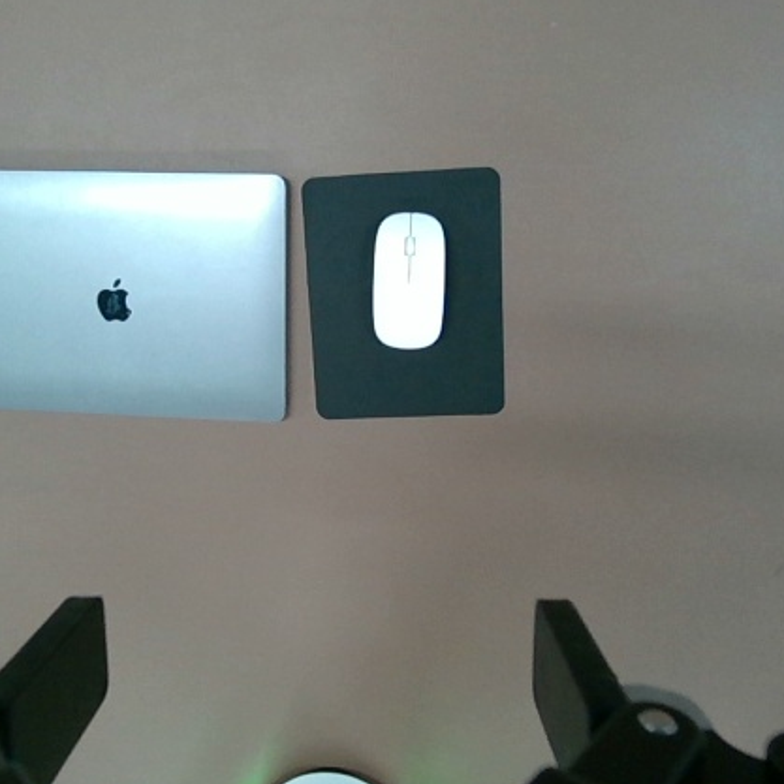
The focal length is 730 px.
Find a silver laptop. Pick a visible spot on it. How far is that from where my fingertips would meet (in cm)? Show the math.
Where the fingertips would meet: at (319, 637), depth ≈ 16.4 cm
Silver laptop: at (115, 292), depth ≈ 63.0 cm
Forward = object depth - fingertip depth = 63.0 - 16.4 = 46.6 cm
Right of the fingertips ≈ -20.6 cm
Down from the fingertips ≈ -12.2 cm
Total distance = √(forward² + right² + down²) = √(46.6² + (-20.6)² + (-12.2)²) = 52.4 cm
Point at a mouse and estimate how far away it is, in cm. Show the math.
Position in the image: (410, 241)
Opposite edges: (408, 213), (408, 348)
Span in pixels = 348 - 213 = 135 px
True span ≈ 11.1 cm
Depth = focal length · true span / span in pixels = 730 · 11.1 / 135 = 60.0 cm
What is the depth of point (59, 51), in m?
0.599
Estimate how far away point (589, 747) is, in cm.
10.6
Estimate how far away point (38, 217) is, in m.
0.622
